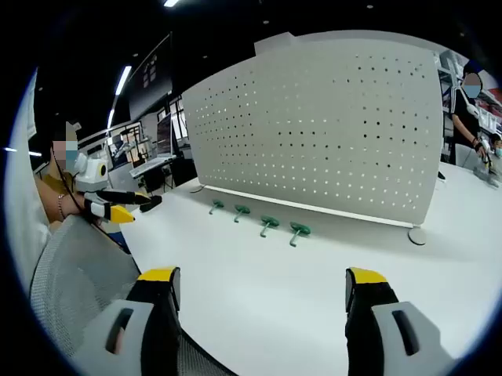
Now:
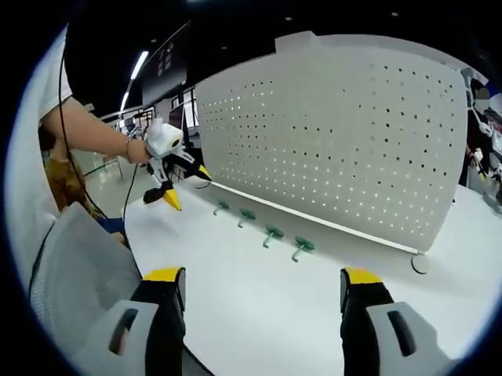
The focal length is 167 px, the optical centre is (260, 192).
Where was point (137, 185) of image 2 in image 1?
hidden
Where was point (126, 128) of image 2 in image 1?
[114, 146]
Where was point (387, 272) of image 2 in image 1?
[385, 247]
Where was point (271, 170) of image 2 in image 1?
[261, 165]
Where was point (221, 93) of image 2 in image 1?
[207, 98]
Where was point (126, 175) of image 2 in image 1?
hidden
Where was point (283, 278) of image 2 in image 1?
[284, 263]
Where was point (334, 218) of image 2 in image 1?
[327, 204]
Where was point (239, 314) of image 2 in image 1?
[244, 302]
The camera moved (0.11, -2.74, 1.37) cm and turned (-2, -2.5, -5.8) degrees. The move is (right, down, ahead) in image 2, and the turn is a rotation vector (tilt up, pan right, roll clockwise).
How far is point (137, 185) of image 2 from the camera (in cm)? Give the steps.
In image 1: hidden, so can't triangulate
Estimated depth ≈ 279.5 cm
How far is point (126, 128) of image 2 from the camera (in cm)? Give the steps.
In image 1: (114, 146)
Lens distortion: too large to triangulate
Estimated depth ≈ 368.9 cm
